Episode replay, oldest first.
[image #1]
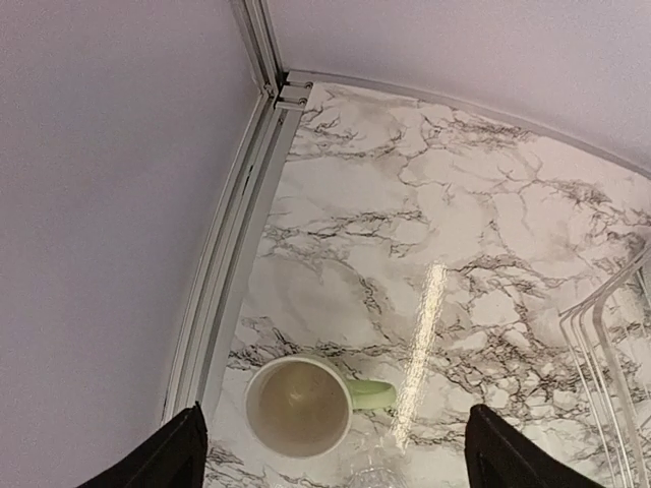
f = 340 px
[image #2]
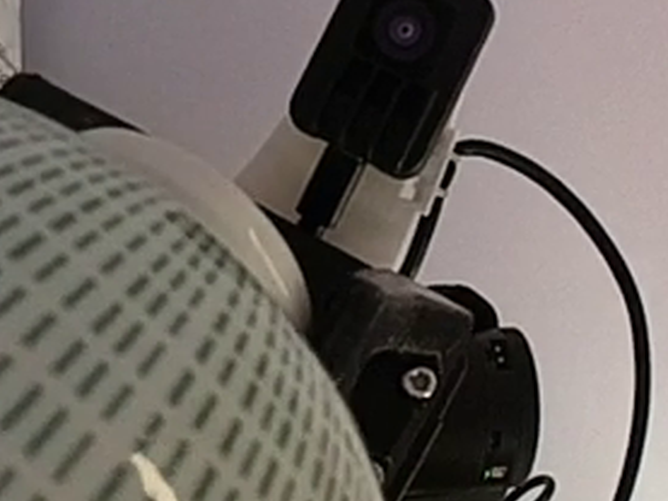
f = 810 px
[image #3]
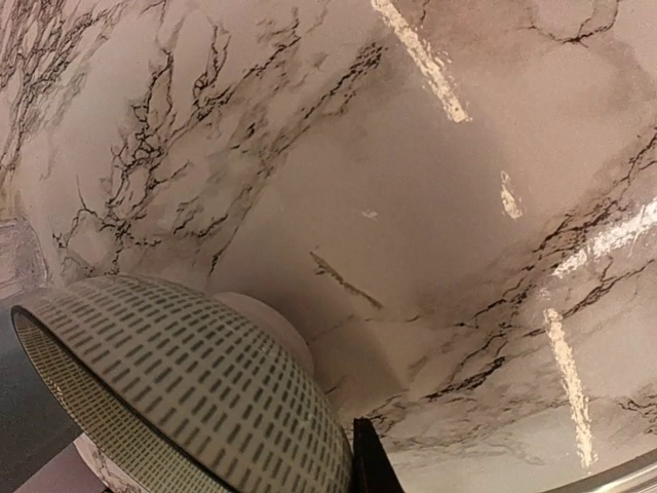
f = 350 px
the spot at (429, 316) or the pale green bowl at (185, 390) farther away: the spot at (429, 316)
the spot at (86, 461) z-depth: 29 cm
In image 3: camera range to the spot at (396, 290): 10 cm
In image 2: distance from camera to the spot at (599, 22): 73 cm
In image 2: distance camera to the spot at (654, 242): 75 cm
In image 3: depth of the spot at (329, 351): 12 cm
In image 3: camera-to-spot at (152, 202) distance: 13 cm
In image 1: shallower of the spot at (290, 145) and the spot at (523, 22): the spot at (523, 22)
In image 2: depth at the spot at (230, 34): 71 cm
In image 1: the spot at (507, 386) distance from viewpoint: 32 cm
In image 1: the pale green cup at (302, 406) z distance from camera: 32 cm
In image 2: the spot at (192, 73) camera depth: 71 cm
